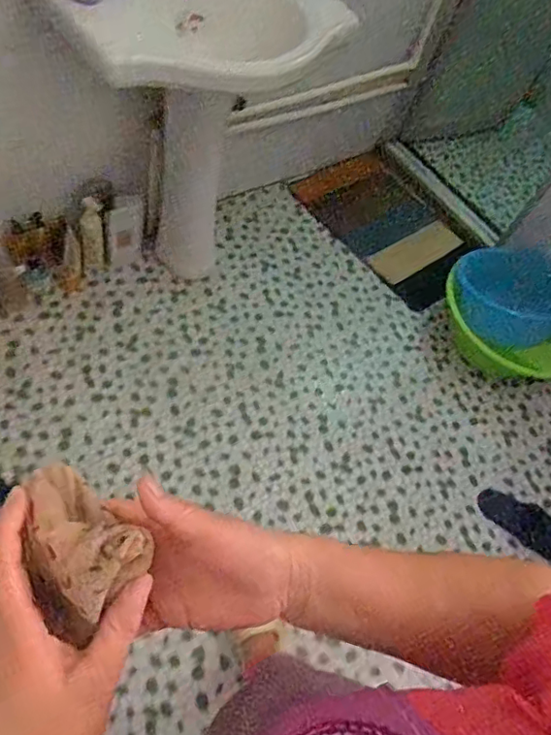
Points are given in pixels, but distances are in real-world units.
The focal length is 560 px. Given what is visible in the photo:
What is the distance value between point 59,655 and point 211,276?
1430 mm

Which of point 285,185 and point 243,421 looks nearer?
point 243,421

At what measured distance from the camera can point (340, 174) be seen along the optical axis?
1.861 m

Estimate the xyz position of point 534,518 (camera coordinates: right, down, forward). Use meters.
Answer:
(0.686, 0.400, 1.486)

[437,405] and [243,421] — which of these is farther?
[437,405]

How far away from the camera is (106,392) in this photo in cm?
141.2

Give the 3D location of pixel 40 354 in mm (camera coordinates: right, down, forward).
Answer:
(-597, -33, 1422)

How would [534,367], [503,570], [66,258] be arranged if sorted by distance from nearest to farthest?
[503,570], [66,258], [534,367]

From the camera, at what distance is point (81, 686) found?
0.948 ft

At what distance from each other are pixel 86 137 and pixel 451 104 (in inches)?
52.38

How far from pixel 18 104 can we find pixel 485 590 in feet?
4.585

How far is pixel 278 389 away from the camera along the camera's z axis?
1541mm

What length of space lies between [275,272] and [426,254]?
0.516 m

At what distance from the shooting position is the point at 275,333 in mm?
1620

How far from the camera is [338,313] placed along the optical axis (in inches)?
67.30

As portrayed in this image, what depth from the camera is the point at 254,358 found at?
1565mm

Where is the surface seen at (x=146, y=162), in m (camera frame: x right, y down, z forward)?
(-0.341, -0.545, 1.488)

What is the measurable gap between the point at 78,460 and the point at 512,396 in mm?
1234

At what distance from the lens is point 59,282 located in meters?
1.502

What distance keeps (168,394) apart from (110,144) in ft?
2.151

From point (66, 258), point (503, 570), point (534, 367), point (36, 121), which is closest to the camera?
point (503, 570)

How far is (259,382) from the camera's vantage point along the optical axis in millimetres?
1534

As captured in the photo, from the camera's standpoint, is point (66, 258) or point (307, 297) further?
point (307, 297)
